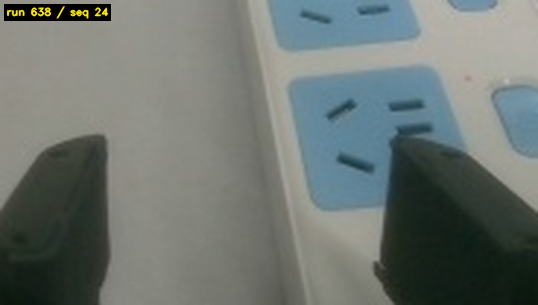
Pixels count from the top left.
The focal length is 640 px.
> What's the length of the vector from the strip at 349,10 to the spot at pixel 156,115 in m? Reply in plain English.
Measured in 3D, the distance from the strip at 349,10 to the spot at pixel 156,115 is 0.059 metres.
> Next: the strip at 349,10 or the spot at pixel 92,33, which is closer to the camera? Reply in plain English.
Weighing the strip at 349,10 against the spot at pixel 92,33 for camera distance, the nearer is the strip at 349,10.
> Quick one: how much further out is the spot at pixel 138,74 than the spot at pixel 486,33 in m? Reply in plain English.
Along the optical axis, the spot at pixel 138,74 is offset behind the spot at pixel 486,33 by 0.026 metres.
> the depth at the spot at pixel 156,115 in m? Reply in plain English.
In this image, the depth of the spot at pixel 156,115 is roughly 0.175 metres.
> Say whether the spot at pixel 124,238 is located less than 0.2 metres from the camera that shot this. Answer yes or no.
Yes
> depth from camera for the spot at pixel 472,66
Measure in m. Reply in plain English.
The estimated depth of the spot at pixel 472,66 from the camera is 0.151 metres.
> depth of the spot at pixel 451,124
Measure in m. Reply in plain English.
The camera sees the spot at pixel 451,124 at a depth of 0.141 metres.
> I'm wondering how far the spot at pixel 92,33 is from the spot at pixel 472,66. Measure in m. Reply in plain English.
distance from the spot at pixel 472,66 to the spot at pixel 92,33 is roughly 0.109 metres
